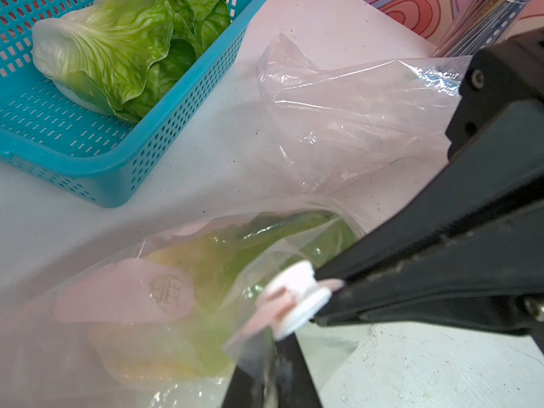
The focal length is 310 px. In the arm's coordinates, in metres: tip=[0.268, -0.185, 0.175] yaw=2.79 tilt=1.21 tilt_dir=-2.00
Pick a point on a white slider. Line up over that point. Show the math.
White slider: at (296, 298)
Where the gripper would land: (269, 342)
Error right in the image: about 0.003 m
Error up in the image: about 0.004 m
Image right, in the arm's axes = (cos(yaw), sin(yaw)) = (cos(2.79), sin(2.79)) = (-0.939, 0.344)
Image up, in the arm's axes = (-sin(yaw), cos(yaw)) = (-0.344, -0.939)
Move = error right * image right + error up * image up = 0.003 * (-0.939, 0.344) + 0.004 * (-0.344, -0.939) = (-0.004, -0.003) m
New position = tip + move = (0.268, -0.185) + (-0.004, -0.003) = (0.264, -0.188) m
Distance to move = sqrt((-0.004)^2 + (-0.003)^2) = 0.005 m
Lined up before the move (within 0.02 m)? 0.005 < 0.02, so yes
